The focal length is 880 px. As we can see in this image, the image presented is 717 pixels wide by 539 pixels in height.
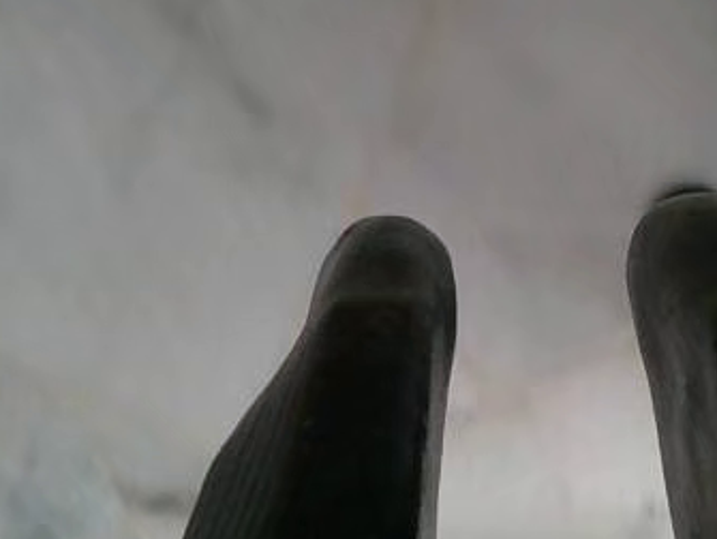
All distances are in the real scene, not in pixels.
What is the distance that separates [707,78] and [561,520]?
0.35 metres

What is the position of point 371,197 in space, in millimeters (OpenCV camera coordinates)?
(11, -53, 648)

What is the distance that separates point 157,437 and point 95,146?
22.7 centimetres

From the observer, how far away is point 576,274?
2.053 feet

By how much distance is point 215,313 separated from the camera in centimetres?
68.5

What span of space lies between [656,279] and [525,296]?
0.56 m

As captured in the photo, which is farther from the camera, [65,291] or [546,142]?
[65,291]

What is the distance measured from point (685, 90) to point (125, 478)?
1.697 feet

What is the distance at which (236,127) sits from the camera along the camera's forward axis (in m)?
0.66

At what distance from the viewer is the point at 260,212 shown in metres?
0.67

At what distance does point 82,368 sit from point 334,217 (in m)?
0.23

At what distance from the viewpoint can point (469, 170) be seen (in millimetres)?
631

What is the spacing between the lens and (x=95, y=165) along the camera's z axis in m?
0.69

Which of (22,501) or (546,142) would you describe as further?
(22,501)

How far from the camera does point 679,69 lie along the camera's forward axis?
59.1 centimetres

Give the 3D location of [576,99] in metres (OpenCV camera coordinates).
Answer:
(0.157, -0.123, 0.608)

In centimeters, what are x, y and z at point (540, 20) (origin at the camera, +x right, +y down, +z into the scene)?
(13.0, -17.9, 60.5)

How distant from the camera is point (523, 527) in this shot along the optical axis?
0.66 metres

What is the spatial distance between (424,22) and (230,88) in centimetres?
15.2

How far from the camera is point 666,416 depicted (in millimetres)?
84
